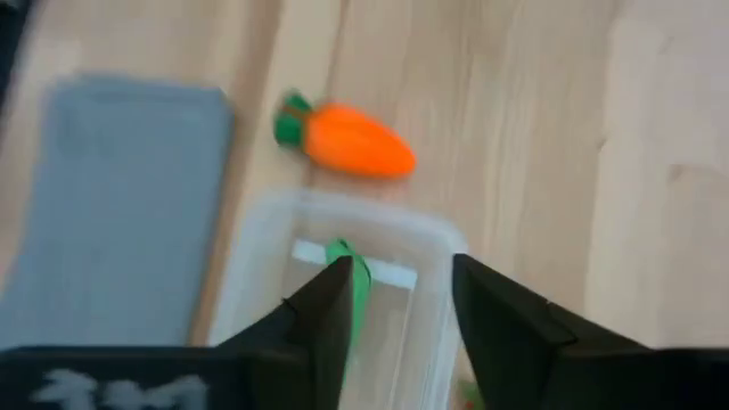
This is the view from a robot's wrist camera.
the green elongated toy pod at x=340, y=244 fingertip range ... 12 centimetres
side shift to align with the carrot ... Left: 2 centimetres
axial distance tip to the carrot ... 12 centimetres
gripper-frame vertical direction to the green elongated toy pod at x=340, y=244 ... Down
